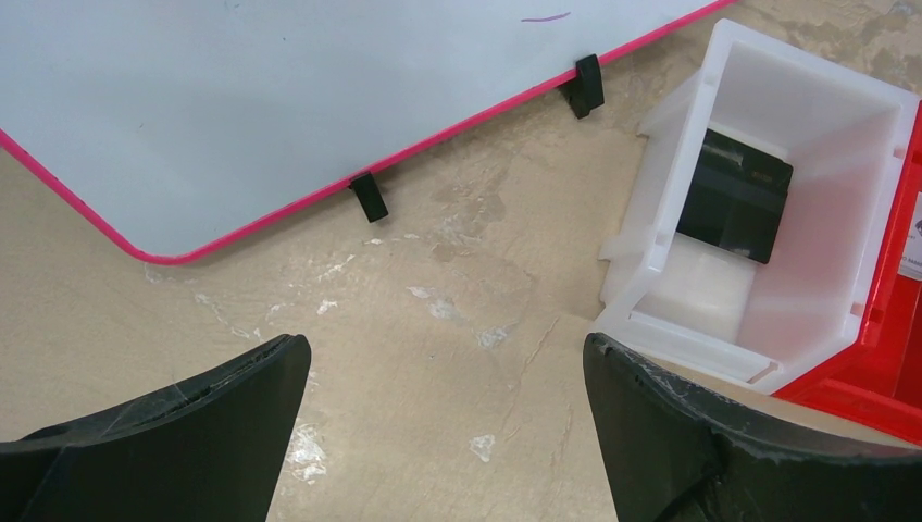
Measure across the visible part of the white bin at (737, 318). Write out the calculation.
True span: about 18.6 cm
Edges: (704, 372), (804, 51)
Apparent span = sqrt((804 - 704)^2 + (372 - 51)^2) = 336 px
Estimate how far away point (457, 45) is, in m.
0.248
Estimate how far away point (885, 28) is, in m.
0.340
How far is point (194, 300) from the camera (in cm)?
28.8
